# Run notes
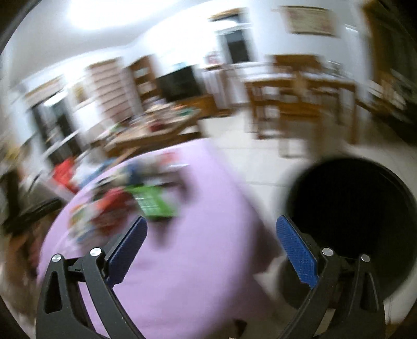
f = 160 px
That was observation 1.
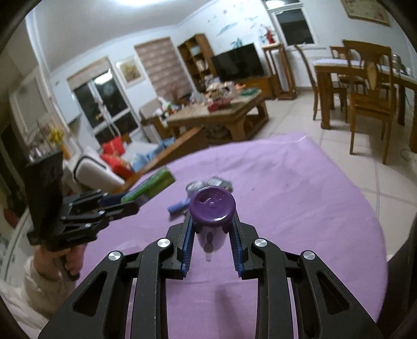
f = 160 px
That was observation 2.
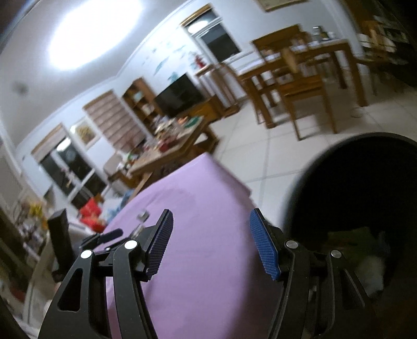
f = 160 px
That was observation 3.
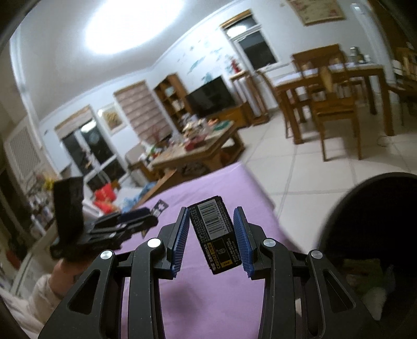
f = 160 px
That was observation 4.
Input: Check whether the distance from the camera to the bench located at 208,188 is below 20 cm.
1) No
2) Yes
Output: 1) No
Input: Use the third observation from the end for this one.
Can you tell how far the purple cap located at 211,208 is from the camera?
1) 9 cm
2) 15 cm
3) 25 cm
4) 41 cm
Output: 1) 9 cm
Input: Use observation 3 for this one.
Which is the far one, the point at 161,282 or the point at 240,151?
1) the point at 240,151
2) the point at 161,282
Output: 1) the point at 240,151
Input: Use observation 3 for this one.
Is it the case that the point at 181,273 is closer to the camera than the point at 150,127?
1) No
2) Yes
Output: 2) Yes
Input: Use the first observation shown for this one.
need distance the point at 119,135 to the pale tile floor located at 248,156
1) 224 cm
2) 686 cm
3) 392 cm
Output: 1) 224 cm
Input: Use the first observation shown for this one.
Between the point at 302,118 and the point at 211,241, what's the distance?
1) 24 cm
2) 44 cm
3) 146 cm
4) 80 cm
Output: 3) 146 cm
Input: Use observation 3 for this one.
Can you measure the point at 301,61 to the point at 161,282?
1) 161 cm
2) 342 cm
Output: 1) 161 cm
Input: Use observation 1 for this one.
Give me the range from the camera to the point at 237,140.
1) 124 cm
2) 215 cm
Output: 2) 215 cm
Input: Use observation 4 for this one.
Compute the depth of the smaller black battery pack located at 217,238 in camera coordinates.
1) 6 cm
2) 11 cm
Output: 2) 11 cm
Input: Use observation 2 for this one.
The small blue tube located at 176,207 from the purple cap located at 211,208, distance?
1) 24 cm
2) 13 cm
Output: 1) 24 cm
